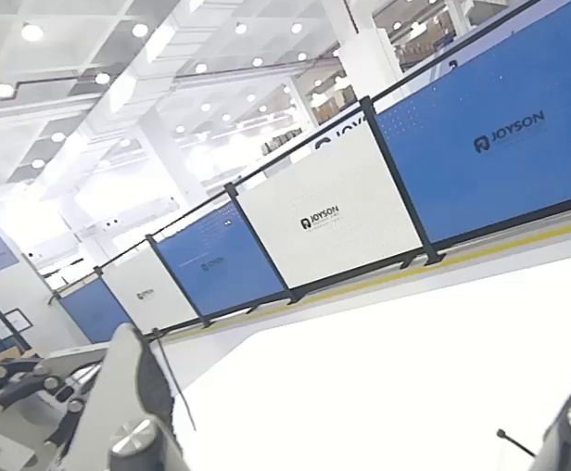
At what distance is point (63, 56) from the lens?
7469mm

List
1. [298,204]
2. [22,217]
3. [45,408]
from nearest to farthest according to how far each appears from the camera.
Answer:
[45,408] < [298,204] < [22,217]

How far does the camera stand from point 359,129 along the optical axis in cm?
263.9

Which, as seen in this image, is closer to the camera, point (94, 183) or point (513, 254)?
point (513, 254)

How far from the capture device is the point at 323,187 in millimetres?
2934

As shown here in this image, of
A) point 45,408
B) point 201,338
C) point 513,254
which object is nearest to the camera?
point 45,408

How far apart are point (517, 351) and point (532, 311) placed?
0.234ft

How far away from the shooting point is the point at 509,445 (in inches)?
10.44

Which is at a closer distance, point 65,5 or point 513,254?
point 513,254

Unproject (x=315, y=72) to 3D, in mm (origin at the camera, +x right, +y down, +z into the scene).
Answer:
(679, -2777, 7888)

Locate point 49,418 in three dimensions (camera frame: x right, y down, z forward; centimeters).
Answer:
(-17.3, 14.0, 33.1)

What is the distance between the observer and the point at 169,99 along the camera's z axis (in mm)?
7584

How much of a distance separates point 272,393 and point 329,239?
8.289 ft

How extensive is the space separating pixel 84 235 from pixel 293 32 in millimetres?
4997

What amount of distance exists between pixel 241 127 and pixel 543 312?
757.9 centimetres

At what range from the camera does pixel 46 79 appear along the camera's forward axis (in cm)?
755.6

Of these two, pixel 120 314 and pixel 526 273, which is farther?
pixel 120 314

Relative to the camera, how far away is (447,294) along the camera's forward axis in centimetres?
56.4

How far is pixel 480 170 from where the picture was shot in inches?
90.45

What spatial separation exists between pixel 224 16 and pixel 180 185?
2881 mm

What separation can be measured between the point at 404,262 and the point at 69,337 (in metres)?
4.436

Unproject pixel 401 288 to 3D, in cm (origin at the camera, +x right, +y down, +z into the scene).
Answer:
(74.1, 32.7, 245.0)

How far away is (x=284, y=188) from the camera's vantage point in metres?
3.113
